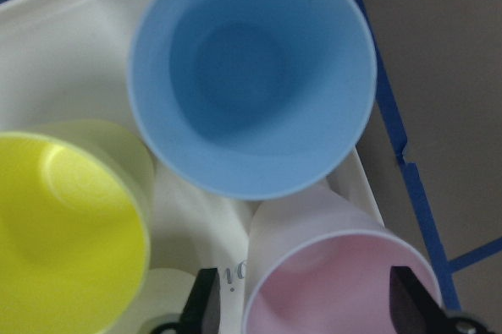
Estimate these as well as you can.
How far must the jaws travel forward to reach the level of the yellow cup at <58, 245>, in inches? 0.3 inches
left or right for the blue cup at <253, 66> Left
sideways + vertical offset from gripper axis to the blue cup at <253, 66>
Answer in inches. Left by 0.9 inches, up by 3.6 inches
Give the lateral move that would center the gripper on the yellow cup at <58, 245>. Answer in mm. Left by 104 millimeters
